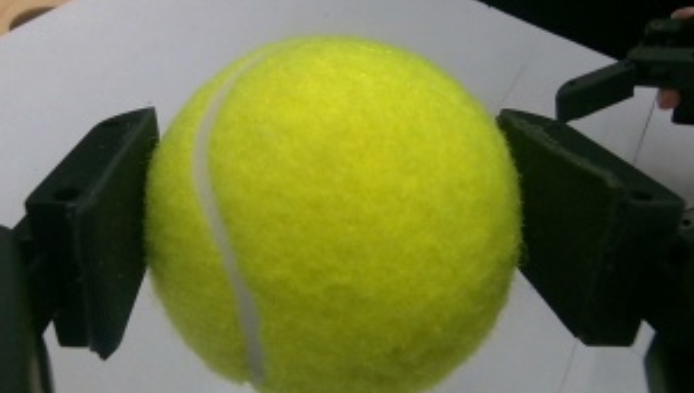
distance camera to the ball at <329, 223> ... 7.7 cm.
distance camera to pixel <602, 31> ... 76.2 cm.
distance camera to pixel <517, 299> ... 27.4 cm.
distance camera to pixel <146, 371> ... 20.9 cm.
distance camera to pixel <75, 364> ... 20.3 cm.
